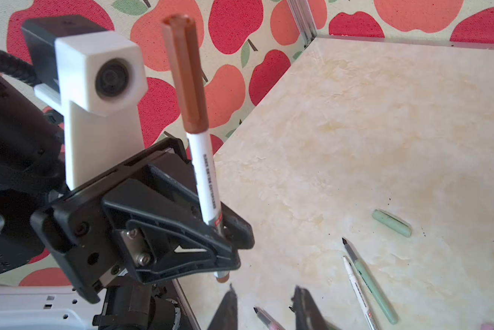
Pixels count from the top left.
[request] What is the remaining forward travel for the fingers to reach the pale green cap? Roughly is fine.
[reply] Approximately 23 centimeters.
[request] Left or right of the gripper: the pale green cap?
[reply] Easy: right.
